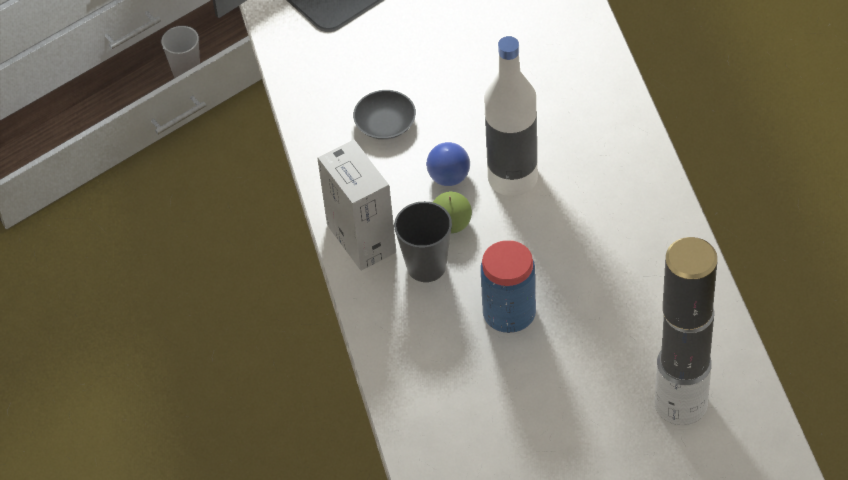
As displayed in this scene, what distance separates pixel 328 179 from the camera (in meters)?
3.187

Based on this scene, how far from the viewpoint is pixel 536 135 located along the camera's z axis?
326.3 cm

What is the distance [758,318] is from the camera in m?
3.975

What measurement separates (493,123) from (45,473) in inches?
45.38

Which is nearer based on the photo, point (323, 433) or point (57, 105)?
point (323, 433)

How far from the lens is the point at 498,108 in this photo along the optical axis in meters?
3.182

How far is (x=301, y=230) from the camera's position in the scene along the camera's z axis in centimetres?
414.7

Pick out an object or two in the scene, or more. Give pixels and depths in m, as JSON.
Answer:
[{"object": "can", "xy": [689, 283], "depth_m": 2.806}, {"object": "cup", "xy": [424, 239], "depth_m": 3.259}]

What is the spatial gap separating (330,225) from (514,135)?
311mm

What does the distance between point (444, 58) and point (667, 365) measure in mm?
754

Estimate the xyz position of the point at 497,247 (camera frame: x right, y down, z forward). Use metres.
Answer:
(0.103, 0.011, 3.114)

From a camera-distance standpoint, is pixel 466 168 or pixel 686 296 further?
pixel 466 168

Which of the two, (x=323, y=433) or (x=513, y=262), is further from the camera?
(x=323, y=433)

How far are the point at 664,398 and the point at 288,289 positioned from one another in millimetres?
1186

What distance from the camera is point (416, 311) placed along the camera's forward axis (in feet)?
10.551

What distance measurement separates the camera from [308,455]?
12.640 feet

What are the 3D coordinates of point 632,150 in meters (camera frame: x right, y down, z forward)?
(0.318, -0.136, 3.373)

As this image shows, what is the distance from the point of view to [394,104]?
3.440m
